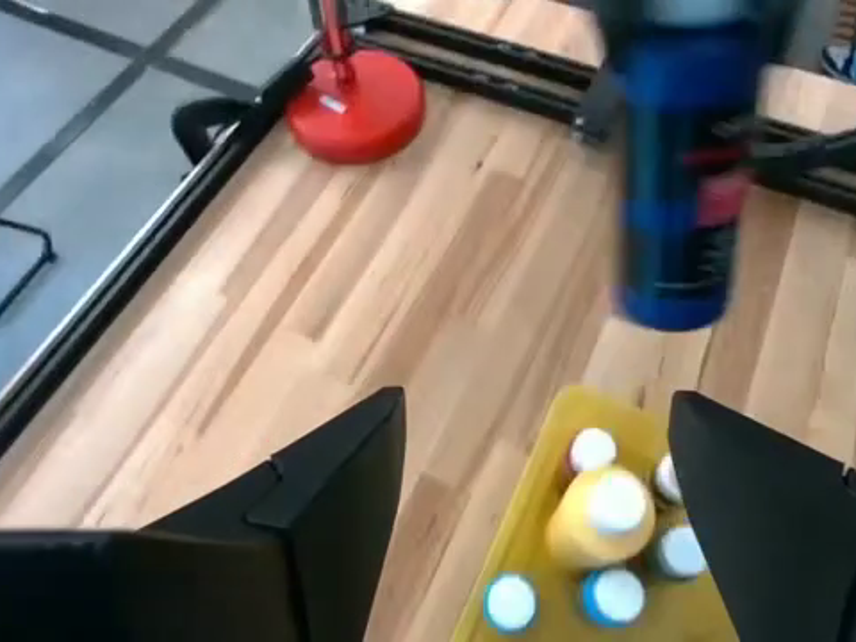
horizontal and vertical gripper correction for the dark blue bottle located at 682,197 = right by 1.3 inches, up by 1.5 inches
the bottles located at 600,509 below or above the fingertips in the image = below
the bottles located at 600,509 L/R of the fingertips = right
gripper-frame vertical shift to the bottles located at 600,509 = down by 5.0 inches
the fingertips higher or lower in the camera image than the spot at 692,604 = higher
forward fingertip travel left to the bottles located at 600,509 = 5.6 inches
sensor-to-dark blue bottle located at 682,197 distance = 5.0 inches
